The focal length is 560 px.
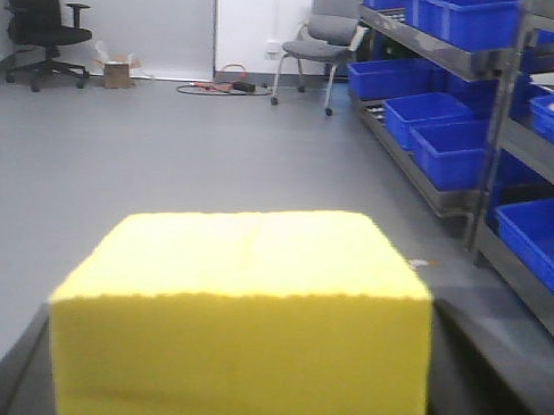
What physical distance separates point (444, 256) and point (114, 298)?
2.161 meters

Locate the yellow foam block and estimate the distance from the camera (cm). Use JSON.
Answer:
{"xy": [241, 332], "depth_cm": 7.5}

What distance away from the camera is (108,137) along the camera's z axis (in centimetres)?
322.3

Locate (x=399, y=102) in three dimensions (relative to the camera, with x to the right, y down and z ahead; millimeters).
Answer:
(627, -539, 2919)

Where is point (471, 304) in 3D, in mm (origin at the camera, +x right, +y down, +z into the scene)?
(615, 306, 1854)

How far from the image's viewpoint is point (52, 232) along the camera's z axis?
211.8cm

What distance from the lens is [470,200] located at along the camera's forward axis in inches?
89.33

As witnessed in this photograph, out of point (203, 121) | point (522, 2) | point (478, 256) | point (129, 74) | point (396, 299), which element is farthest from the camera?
point (129, 74)

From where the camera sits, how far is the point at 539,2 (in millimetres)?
1814

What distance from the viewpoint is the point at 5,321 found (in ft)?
5.282

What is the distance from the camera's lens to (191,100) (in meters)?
4.029

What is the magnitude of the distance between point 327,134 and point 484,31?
4.785 feet

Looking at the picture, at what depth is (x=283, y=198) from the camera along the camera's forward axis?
8.292ft

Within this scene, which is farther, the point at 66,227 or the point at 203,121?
the point at 203,121

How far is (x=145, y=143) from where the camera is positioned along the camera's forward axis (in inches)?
124.25

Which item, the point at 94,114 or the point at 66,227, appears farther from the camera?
the point at 94,114

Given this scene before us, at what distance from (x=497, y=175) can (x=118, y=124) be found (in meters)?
2.286

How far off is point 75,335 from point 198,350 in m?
0.016
